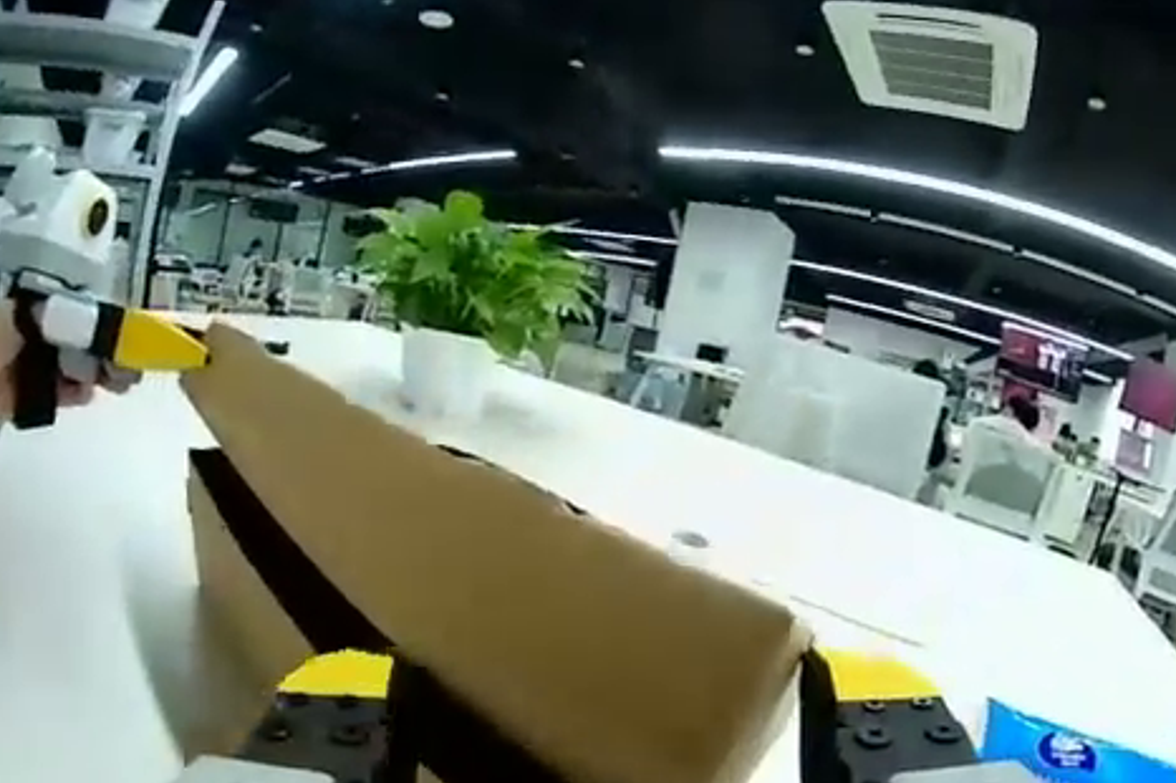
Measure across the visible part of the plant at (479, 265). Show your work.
Physical size ~ 16.5 cm
Endpoints: (457, 332), (493, 224)
Size in pixels = sqrt((493 - 457)**2 + (332 - 224)**2) = 114 px
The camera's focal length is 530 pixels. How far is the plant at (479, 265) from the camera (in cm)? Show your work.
Distance from the camera = focal length * physical size / size in pixels = 530 * 16.5 / 114 = 76.7 cm
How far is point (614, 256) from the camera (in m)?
5.510
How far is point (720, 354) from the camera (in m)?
5.476
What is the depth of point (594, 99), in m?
3.470
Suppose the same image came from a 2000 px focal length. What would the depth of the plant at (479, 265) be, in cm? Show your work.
Distance from the camera = focal length * physical size / size in pixels = 2000 * 16.5 / 114 = 289.5 cm
